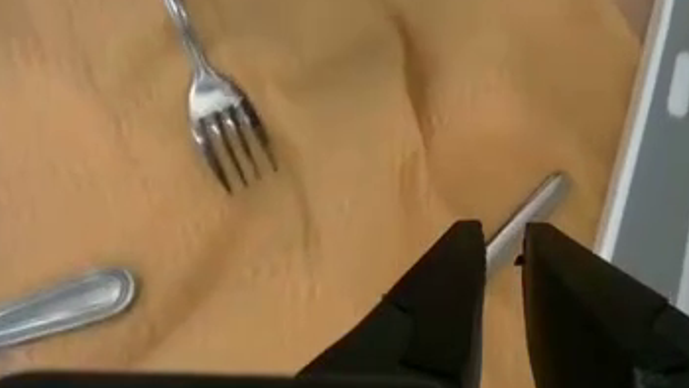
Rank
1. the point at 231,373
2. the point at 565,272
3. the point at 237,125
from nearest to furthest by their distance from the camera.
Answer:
the point at 565,272, the point at 231,373, the point at 237,125

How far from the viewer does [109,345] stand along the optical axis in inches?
9.93

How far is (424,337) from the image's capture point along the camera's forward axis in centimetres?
6.6

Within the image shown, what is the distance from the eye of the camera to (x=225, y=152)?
0.28 m

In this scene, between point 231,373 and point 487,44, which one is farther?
point 487,44

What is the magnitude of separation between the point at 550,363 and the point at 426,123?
21.0cm

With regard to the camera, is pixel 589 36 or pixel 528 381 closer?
pixel 528 381

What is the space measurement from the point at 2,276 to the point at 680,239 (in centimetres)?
28.5

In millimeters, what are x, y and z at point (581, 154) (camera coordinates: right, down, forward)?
(112, -18, 288)

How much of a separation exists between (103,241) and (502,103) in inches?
7.14

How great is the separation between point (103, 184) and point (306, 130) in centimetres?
8.6

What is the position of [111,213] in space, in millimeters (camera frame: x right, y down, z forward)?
(-94, 7, 275)

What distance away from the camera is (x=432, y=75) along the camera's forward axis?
295 millimetres

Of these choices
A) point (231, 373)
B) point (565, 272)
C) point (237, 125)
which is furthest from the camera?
point (237, 125)

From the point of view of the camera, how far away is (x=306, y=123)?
0.28m

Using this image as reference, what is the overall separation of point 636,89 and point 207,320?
21.2 centimetres

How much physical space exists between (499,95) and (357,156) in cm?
7.6

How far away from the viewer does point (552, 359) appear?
0.08m

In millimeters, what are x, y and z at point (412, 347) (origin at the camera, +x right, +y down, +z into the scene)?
(7, 15, 64)

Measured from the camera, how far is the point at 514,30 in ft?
1.02

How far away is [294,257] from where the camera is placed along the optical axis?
0.25 meters

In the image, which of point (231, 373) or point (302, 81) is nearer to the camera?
point (231, 373)

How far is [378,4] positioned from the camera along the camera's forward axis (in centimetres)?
31.2
